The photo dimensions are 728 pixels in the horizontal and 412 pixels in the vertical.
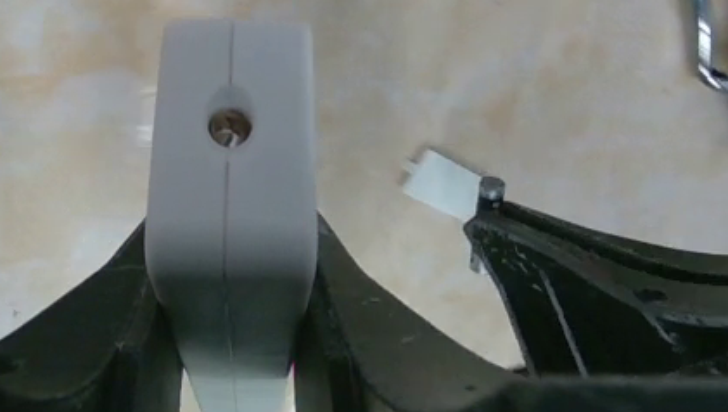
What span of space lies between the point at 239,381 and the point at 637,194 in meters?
0.404

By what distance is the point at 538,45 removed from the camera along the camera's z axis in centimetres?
36.7

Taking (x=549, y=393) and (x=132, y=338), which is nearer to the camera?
(x=549, y=393)

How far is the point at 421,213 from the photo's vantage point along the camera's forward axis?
0.378m

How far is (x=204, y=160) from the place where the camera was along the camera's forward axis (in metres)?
0.091

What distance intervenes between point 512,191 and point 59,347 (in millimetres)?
349

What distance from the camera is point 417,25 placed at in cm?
31.6

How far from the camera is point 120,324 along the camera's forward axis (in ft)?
0.306

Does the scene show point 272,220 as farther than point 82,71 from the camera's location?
No

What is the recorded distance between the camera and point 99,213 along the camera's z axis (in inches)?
10.63

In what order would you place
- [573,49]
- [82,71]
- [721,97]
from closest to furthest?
[82,71] < [573,49] < [721,97]

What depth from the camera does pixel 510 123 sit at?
0.383m

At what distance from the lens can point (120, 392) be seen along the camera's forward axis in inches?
3.19

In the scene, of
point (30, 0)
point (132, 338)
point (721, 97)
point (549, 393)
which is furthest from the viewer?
point (721, 97)

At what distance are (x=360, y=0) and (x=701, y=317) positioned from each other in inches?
6.23

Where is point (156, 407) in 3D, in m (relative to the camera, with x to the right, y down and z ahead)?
(-0.028, 0.027, 0.099)

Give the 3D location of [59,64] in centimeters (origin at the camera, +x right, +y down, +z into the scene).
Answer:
(-10.1, -4.6, 23.3)

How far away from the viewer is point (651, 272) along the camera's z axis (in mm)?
267

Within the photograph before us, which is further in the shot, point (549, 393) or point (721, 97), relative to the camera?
point (721, 97)

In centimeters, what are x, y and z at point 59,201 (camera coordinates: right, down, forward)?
(-11.0, -0.1, 25.7)

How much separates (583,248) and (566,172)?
156mm

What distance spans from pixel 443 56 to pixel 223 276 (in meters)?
0.258

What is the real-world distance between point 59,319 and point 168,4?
6.95 inches
